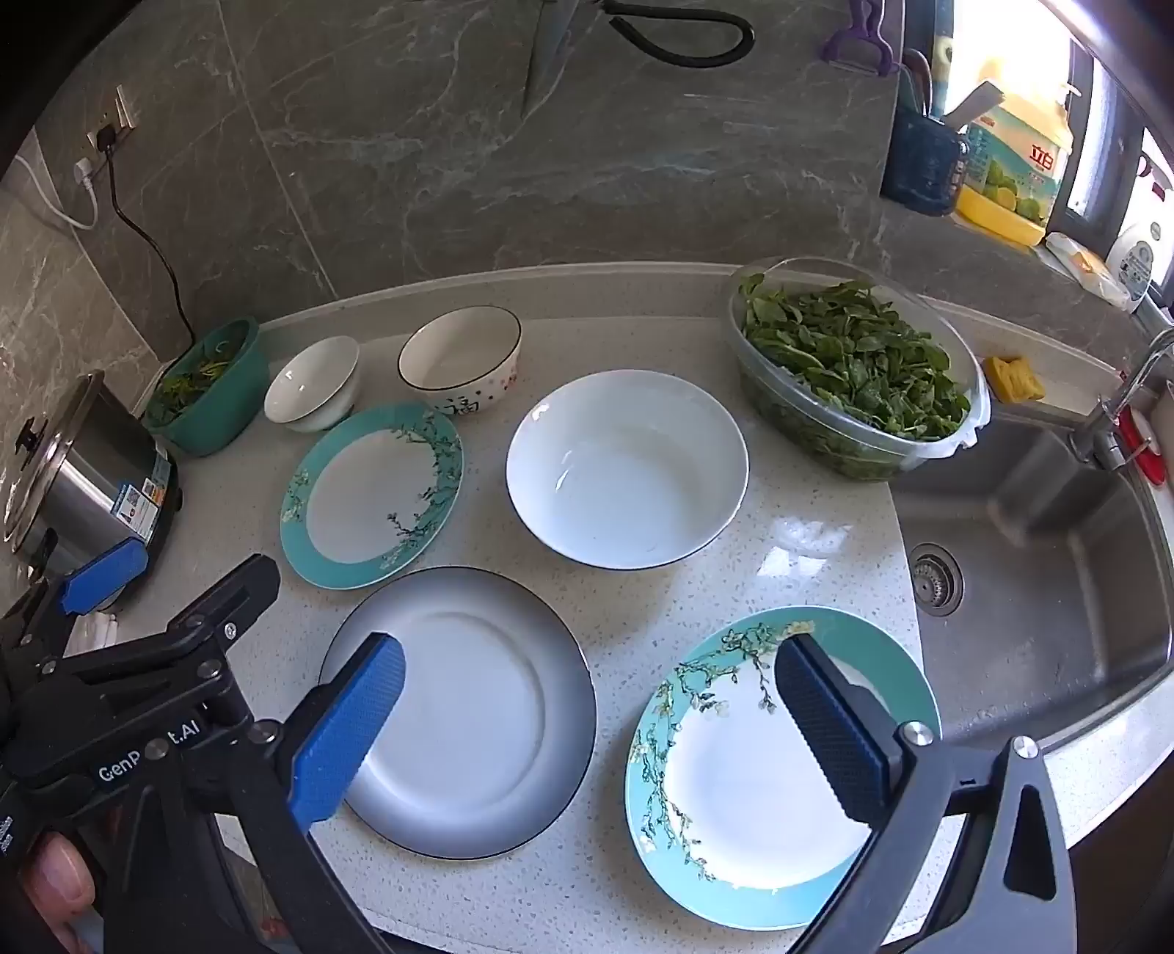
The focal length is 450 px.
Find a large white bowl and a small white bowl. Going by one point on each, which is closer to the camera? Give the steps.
Large white bowl: pixel (625, 468), depth: about 34.7 cm
Small white bowl: pixel (458, 362), depth: about 42.9 cm
Depths: 34.7 < 42.9
Closer: large white bowl
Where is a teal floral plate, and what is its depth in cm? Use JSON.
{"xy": [373, 492], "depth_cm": 36.5}
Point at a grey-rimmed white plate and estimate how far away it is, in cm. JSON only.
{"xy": [478, 756], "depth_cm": 24.7}
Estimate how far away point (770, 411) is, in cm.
34.6
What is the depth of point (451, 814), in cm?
22.6
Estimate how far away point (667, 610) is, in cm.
29.3
